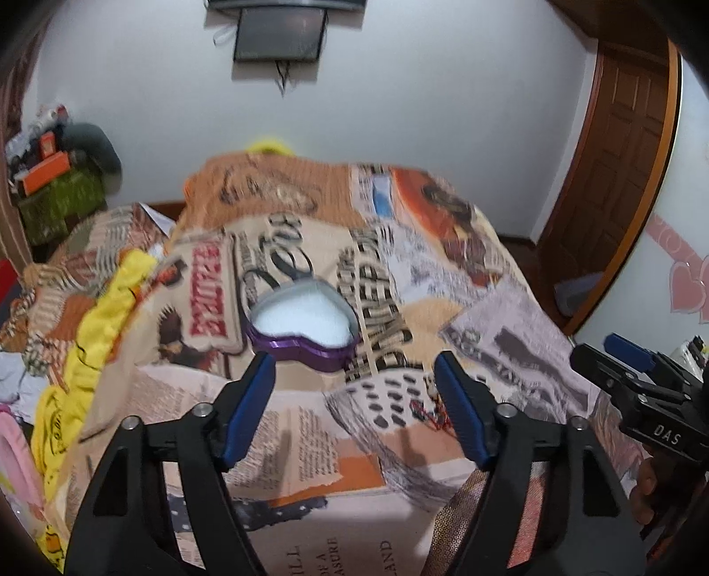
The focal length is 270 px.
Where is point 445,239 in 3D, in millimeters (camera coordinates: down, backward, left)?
(-110, -622, -215)

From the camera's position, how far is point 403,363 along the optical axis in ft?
0.720

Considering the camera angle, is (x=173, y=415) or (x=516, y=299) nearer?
(x=173, y=415)

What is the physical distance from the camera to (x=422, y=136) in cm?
130.7

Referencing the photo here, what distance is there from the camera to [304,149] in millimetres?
1247

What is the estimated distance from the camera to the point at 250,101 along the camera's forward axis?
1013 mm

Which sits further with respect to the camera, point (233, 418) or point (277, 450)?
point (277, 450)

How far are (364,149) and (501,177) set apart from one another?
38.56 inches

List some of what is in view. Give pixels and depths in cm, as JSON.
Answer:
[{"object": "purple heart-shaped tin box", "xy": [304, 328], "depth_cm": 24.1}]

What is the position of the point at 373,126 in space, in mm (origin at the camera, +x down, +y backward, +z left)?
(-818, -1231, -96)

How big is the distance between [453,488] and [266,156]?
0.781 metres

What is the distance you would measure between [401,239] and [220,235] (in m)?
0.321

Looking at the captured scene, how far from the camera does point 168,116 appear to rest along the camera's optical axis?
3.022 ft

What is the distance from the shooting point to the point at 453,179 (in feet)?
4.993

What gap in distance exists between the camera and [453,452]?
0.498 ft

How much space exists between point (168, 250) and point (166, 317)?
0.341 metres

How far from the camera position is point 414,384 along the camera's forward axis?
205 millimetres

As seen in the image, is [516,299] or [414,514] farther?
[516,299]
